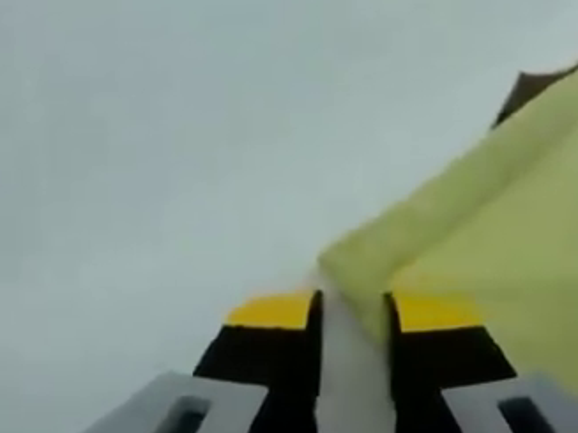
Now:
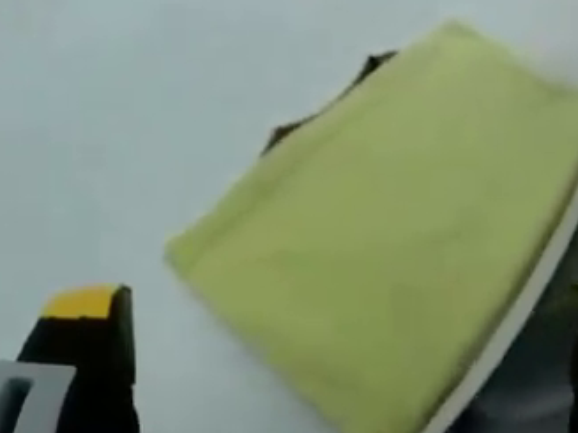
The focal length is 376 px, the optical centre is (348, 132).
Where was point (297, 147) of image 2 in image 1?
[552, 113]
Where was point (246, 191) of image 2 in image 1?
[483, 167]
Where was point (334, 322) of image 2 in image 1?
out of view
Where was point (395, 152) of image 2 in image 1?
out of view
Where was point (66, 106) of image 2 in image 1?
out of view
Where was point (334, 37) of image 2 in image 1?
out of view
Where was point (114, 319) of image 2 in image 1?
on the gripper
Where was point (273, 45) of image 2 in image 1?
out of view
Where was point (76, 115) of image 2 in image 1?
out of view
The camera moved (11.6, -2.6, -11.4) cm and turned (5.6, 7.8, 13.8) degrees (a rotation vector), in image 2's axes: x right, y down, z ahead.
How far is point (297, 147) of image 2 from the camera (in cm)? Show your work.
In image 1: (552, 113)
Lens distortion: too large to triangulate
Estimated depth ≈ 29.7 cm
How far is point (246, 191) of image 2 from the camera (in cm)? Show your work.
In image 1: (483, 167)
Lens distortion: too large to triangulate
Estimated depth ≈ 27.1 cm
